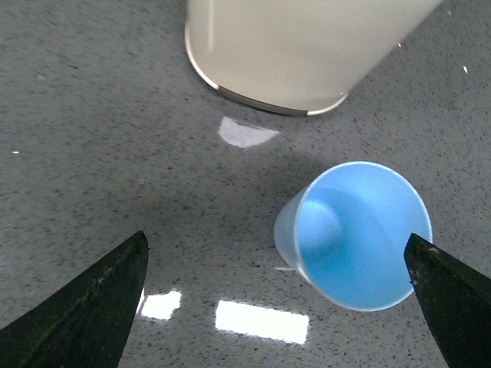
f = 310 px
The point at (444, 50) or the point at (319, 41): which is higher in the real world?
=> the point at (319, 41)
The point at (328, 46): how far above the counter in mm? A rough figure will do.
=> ~94 millimetres
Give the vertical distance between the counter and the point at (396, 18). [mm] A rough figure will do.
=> ~121 millimetres
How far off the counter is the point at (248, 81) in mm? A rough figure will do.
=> ~42 millimetres
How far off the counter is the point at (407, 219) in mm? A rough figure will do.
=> ~73 millimetres
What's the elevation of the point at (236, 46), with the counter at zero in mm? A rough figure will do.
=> ~69 millimetres
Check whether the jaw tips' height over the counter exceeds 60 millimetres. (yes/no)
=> yes
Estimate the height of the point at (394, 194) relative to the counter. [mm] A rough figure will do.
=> ~72 millimetres
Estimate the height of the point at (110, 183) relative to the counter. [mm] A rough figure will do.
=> ~0 millimetres
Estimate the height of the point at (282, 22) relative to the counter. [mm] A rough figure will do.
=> ~101 millimetres
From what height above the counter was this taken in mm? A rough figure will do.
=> ~228 millimetres
